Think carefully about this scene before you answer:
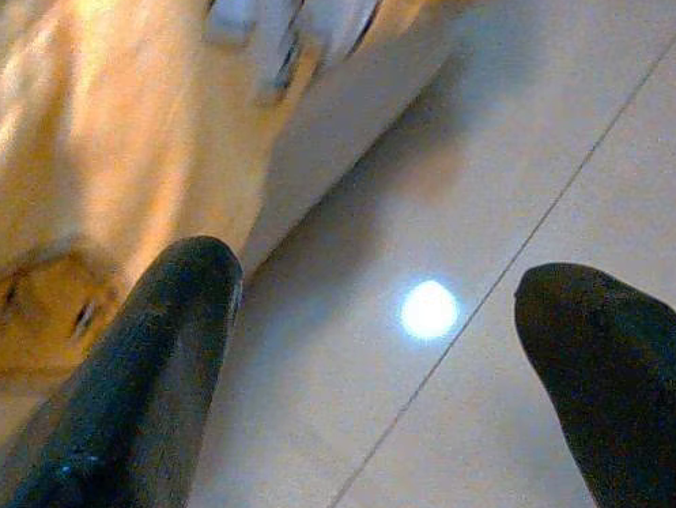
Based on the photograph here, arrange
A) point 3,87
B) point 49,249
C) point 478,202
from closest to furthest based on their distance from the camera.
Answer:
point 3,87, point 49,249, point 478,202

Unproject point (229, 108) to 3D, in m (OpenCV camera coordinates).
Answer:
(-0.072, -0.096, 0.361)

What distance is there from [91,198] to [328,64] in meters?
0.28

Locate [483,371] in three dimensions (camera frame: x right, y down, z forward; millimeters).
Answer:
(181, 145, 696)

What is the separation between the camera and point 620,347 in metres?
0.07

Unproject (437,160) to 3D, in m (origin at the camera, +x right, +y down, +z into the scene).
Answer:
(0.145, -0.138, 0.807)

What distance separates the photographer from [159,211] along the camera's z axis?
353mm

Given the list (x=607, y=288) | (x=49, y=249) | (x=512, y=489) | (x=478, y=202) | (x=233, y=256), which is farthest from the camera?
(x=478, y=202)

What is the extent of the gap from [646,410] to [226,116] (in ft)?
1.08

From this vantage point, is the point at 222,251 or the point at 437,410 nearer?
the point at 222,251

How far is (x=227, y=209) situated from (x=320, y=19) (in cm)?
18.8

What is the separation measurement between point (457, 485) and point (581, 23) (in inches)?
28.50

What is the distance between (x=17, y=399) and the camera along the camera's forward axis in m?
0.39

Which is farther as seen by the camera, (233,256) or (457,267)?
(457,267)

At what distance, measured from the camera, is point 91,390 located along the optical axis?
6.1cm

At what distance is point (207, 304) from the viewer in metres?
0.09

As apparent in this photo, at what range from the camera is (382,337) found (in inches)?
28.10

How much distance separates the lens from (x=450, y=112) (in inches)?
32.91

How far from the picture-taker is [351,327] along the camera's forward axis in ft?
2.36

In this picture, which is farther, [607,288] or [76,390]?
[607,288]

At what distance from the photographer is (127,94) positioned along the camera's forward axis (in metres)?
0.31

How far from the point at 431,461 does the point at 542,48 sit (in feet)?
2.11

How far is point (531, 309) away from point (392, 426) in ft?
2.02
